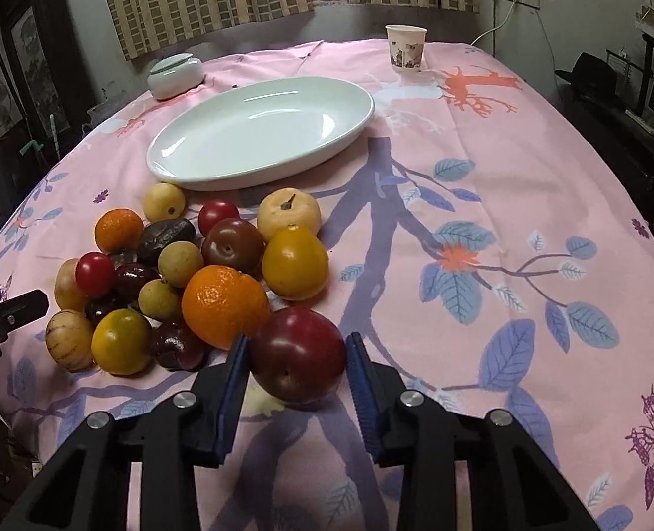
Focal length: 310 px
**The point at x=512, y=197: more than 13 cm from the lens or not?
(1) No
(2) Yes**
(2) Yes

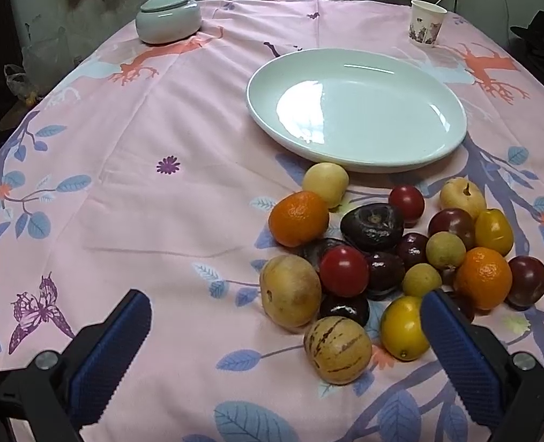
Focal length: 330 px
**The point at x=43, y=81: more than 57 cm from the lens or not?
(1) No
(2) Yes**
(2) Yes

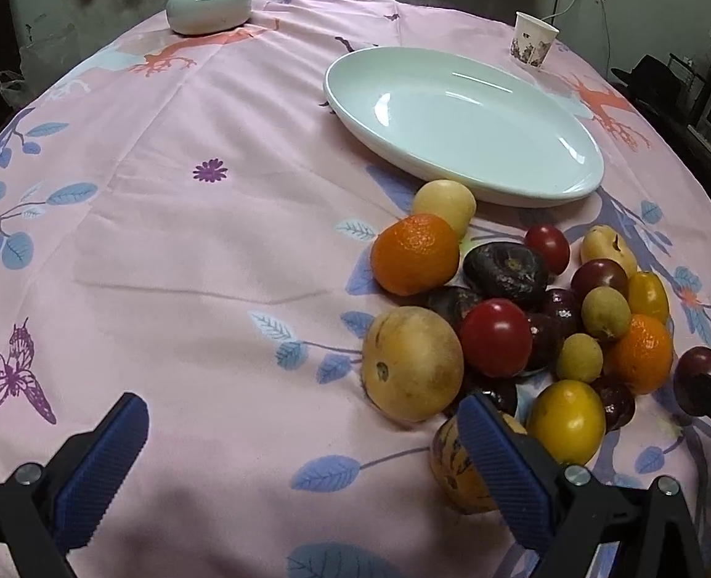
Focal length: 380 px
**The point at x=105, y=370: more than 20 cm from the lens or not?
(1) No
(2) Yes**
(1) No

